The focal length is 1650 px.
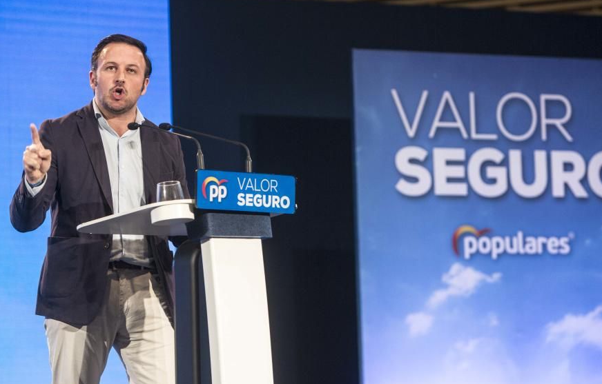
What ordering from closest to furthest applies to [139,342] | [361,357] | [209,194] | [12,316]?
[209,194], [139,342], [12,316], [361,357]

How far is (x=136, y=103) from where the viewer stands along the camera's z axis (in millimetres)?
6246

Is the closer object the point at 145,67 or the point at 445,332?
the point at 145,67

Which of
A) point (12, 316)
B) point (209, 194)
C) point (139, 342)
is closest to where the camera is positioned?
point (209, 194)

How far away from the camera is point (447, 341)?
10.2 m

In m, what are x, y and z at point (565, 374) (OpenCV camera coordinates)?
(1.66, 1.14, 10.36)

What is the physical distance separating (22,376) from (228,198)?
13.3 feet

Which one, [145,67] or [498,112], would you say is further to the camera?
[498,112]

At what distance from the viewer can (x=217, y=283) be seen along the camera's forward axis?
14.2 feet

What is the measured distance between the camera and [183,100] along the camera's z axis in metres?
10.0

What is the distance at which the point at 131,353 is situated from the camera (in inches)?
221

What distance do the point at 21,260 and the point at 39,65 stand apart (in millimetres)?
1052

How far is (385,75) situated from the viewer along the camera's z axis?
1053 cm

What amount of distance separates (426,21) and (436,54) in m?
0.29

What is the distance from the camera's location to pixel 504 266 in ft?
34.4

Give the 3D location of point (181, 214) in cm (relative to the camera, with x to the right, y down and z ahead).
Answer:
(-32, 6, 442)

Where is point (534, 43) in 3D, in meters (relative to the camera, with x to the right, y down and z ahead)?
(1.57, -1.00, 11.12)

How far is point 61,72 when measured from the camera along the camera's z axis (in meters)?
8.59

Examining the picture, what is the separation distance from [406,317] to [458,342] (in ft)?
1.23

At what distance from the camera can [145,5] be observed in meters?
8.84

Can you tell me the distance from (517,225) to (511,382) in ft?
3.36

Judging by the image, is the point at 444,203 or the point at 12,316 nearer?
the point at 12,316

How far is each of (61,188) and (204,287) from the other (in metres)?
1.37
